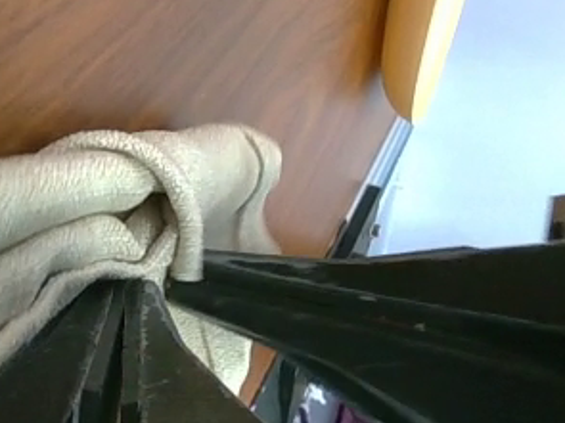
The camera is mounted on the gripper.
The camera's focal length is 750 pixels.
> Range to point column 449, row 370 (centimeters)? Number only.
13.5
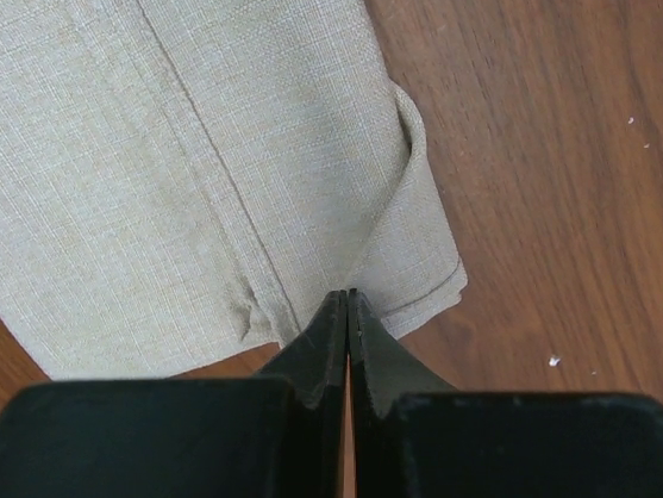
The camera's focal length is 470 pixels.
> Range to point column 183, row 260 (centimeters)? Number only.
17.8
